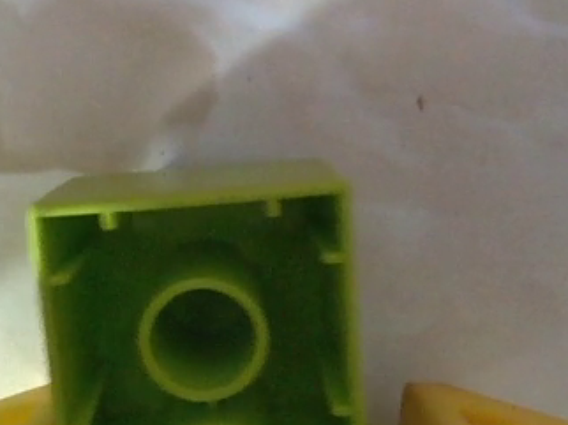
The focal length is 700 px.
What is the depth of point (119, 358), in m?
0.084
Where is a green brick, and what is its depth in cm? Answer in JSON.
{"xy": [163, 267], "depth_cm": 8.0}
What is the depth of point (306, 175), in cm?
7.4
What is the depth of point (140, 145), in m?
0.090
